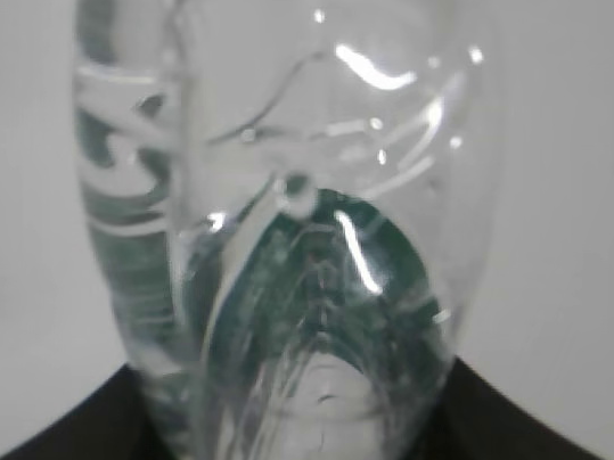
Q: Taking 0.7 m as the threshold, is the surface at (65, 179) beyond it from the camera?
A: No.
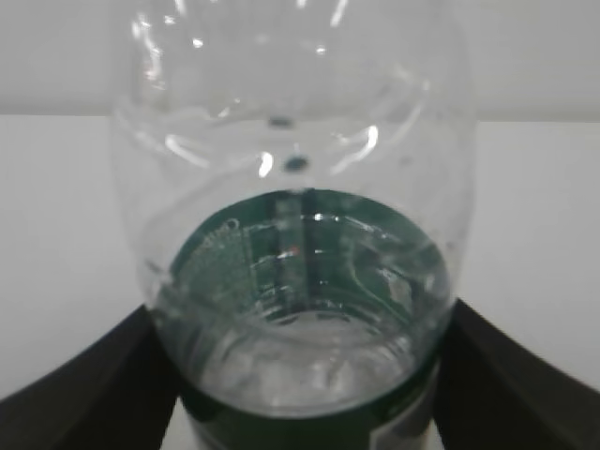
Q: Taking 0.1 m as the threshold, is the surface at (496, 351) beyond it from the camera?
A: No.
